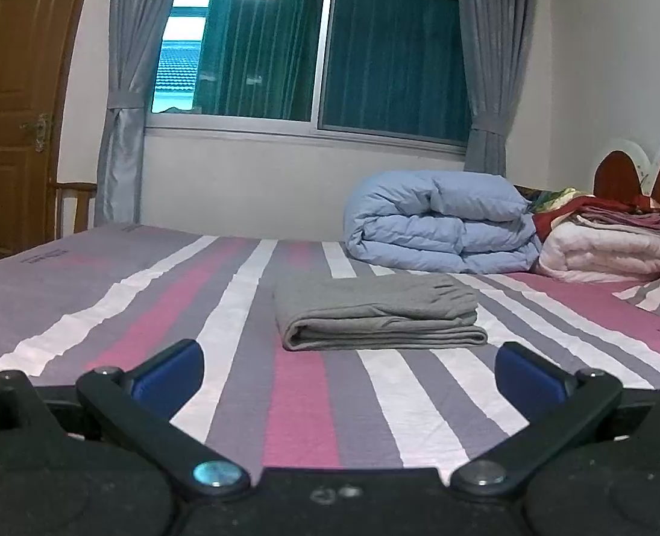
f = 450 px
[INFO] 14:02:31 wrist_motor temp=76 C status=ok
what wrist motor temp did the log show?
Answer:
76 C
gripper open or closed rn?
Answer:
It's open, with a wide gap between the two jaws.
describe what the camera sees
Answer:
A two-jawed gripper with blue pads faces a bed with a grey, white and pink striped sheet, a folded grey cloth and piled bedding, with a curtained window behind.
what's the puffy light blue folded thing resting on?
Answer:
It's resting on the striped sheet on the bed.
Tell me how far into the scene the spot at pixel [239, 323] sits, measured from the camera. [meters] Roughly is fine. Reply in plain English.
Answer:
About 0.6 m.
